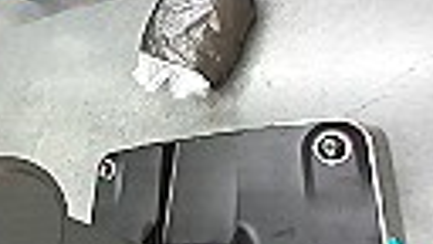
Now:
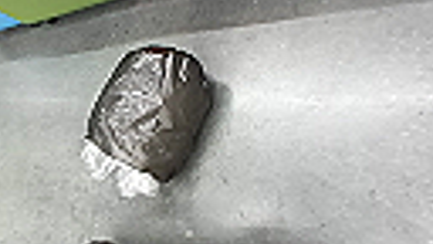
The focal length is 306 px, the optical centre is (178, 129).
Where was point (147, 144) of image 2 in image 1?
[199, 45]
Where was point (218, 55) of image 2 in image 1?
out of view
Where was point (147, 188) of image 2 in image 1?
[198, 85]
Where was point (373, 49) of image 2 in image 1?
out of view
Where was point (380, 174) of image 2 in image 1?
[419, 53]
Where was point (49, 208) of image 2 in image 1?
[99, 136]
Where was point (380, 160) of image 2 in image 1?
[419, 41]
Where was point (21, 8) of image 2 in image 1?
out of view
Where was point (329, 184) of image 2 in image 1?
[370, 70]
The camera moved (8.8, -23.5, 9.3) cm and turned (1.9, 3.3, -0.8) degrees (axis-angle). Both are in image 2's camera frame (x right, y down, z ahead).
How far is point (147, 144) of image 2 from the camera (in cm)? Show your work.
Same point in image 1: (199, 45)
Lens distortion: small
Without the rotation = (199, 45) rotated by (-1.9, -3.3, 0.8) degrees = (182, 56)
Shift in y = 56 - 144 = -88 px
Pixels from centre = 56 - 129 = -73 px
Depth = (focal length * move down - pixels from centre * move ahead) / shift = (306 * (-23.5) - (-73) * 9.3) / (-88) = (-7191 - (-678.9)) / (-88) = -6512.1 / (-88) = 74.0 cm
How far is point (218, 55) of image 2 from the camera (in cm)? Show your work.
Same point in image 1: out of view, so can't triangulate
Estimated depth ~ 88.9 cm
